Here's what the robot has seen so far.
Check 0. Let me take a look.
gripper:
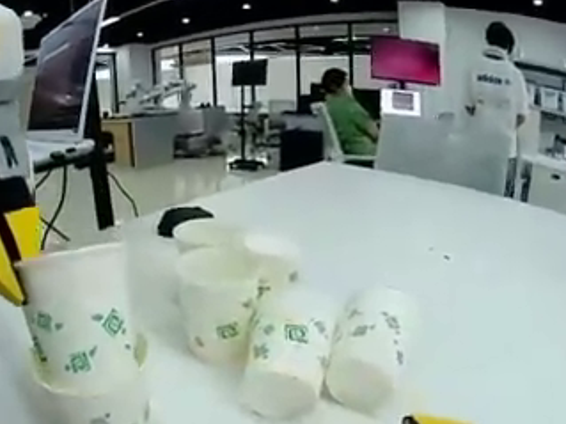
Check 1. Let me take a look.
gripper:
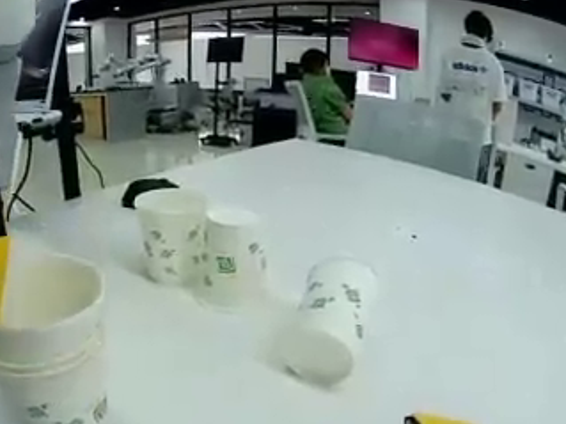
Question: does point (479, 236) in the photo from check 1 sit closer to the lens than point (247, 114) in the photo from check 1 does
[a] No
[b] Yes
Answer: [b] Yes

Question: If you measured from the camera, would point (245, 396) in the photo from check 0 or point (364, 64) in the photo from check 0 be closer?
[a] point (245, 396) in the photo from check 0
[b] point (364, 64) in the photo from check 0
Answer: [a] point (245, 396) in the photo from check 0

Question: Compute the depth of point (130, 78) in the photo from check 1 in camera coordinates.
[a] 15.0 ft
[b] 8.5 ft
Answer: [a] 15.0 ft

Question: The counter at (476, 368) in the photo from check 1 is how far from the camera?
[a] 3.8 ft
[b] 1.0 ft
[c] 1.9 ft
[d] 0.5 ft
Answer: [b] 1.0 ft

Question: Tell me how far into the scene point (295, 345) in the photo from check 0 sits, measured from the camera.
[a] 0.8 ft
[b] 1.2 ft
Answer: [a] 0.8 ft

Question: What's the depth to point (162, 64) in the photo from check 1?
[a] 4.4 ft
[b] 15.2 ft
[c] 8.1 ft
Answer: [b] 15.2 ft

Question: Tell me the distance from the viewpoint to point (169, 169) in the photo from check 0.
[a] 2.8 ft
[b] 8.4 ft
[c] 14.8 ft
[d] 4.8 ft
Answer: [c] 14.8 ft

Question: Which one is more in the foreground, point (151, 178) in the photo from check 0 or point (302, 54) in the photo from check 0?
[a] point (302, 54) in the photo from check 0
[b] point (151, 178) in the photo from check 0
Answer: [b] point (151, 178) in the photo from check 0

